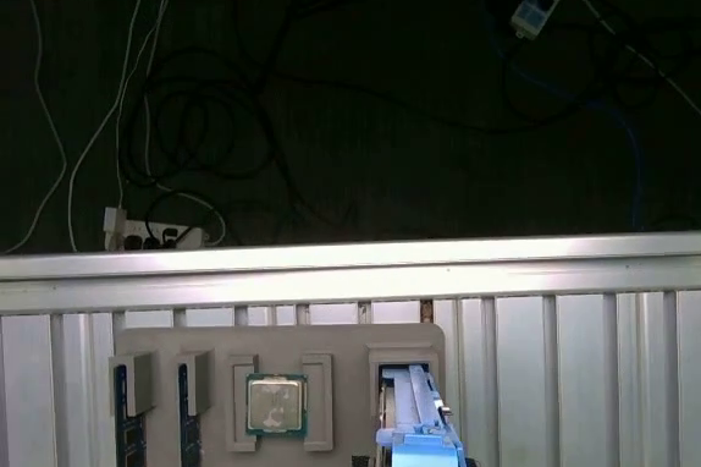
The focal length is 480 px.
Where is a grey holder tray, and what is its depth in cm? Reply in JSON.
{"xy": [343, 346], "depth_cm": 30.3}
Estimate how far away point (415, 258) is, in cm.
31.3
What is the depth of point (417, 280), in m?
0.31
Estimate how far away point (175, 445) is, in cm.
30.1
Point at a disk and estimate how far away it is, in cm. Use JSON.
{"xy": [414, 413], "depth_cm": 17.7}
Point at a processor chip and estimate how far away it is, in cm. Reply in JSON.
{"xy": [277, 404], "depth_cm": 29.2}
